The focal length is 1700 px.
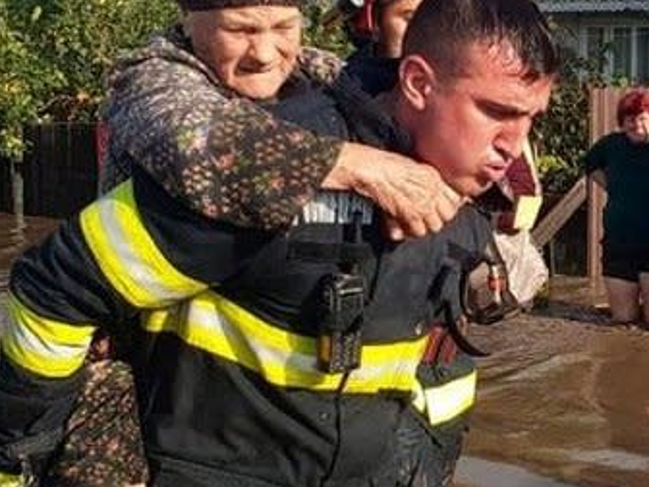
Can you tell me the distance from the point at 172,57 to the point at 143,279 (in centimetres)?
56

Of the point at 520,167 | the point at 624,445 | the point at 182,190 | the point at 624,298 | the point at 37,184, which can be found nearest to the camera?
the point at 182,190

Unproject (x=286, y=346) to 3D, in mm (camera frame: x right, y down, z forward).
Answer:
(-58, 162, 2678)

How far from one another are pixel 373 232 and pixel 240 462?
0.43 meters

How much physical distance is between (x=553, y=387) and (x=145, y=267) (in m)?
7.14

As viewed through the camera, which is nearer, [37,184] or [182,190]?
[182,190]

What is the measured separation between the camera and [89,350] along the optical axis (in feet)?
9.32

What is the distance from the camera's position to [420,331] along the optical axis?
9.44ft

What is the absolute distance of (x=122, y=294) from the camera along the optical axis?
264cm

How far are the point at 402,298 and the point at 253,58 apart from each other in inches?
22.7

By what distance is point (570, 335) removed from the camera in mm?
11217

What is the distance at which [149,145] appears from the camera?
8.61ft

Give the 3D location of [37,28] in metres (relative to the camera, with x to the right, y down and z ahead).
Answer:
(-3.90, -2.94, 23.66)

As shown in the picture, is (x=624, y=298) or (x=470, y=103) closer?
(x=470, y=103)

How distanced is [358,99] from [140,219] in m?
0.44

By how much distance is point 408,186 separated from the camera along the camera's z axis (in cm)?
261

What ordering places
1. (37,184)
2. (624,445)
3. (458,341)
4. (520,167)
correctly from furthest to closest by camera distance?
1. (37,184)
2. (624,445)
3. (520,167)
4. (458,341)

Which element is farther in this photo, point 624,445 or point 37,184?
point 37,184

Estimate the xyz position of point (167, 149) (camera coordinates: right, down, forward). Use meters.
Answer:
(-0.24, -0.14, 2.59)

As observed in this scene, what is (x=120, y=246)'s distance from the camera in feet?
8.58

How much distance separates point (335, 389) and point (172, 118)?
0.50 m

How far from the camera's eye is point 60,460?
282 centimetres

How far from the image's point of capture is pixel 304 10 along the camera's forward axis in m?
3.27
